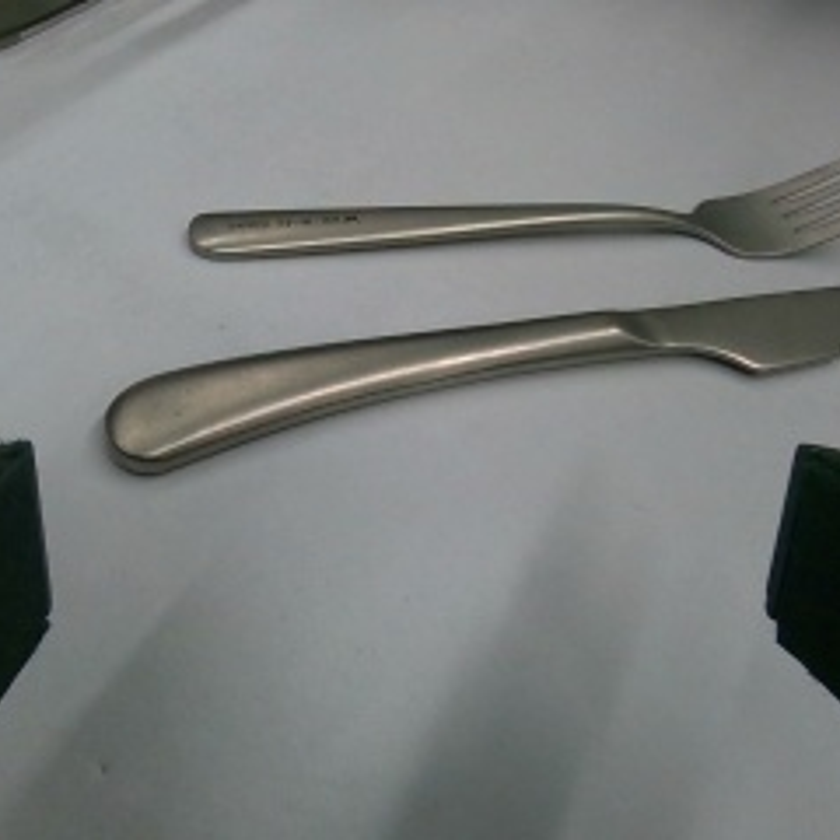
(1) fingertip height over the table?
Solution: 2.5 cm.
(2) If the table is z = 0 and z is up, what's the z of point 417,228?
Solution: 0.0 cm.
